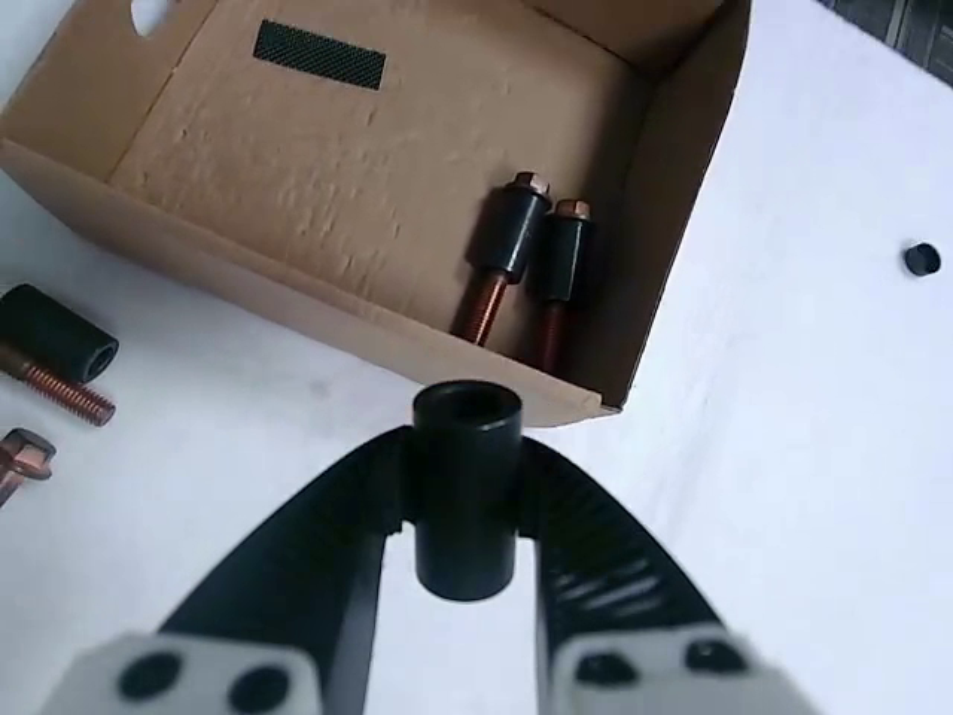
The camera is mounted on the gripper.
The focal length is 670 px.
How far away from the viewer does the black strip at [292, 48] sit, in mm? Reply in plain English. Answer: From the lens, the black strip at [292, 48] is about 268 mm away.
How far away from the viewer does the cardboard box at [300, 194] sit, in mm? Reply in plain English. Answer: From the lens, the cardboard box at [300, 194] is about 258 mm away.
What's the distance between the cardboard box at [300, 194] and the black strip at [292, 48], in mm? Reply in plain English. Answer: A string stretched from the cardboard box at [300, 194] to the black strip at [292, 48] would measure 62 mm.
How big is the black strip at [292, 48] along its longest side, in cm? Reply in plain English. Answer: The overall length of the black strip at [292, 48] works out to 5 cm.
